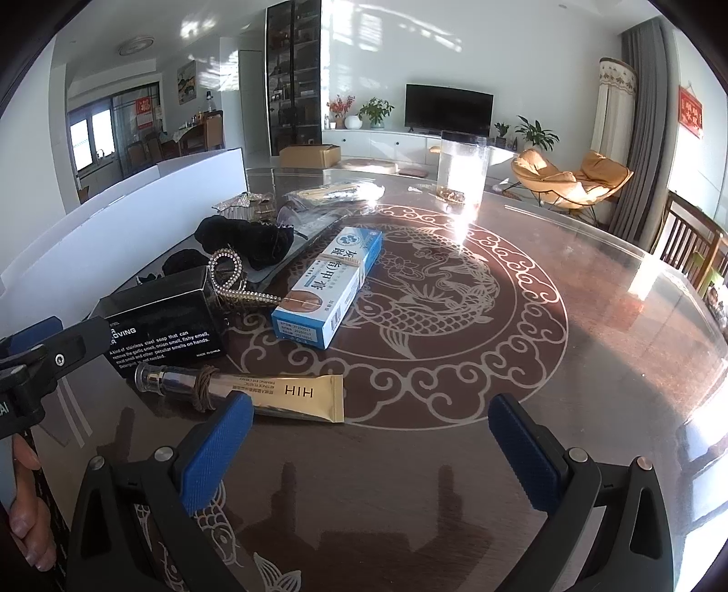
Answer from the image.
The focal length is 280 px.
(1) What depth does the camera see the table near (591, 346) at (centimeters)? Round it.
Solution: 19 cm
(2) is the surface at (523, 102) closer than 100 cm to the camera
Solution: nope
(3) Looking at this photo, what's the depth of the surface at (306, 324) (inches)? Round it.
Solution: 7 in
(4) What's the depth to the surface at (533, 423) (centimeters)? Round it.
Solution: 8 cm
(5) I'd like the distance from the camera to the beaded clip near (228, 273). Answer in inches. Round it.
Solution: 9 in
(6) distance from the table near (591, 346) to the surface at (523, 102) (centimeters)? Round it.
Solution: 291 cm
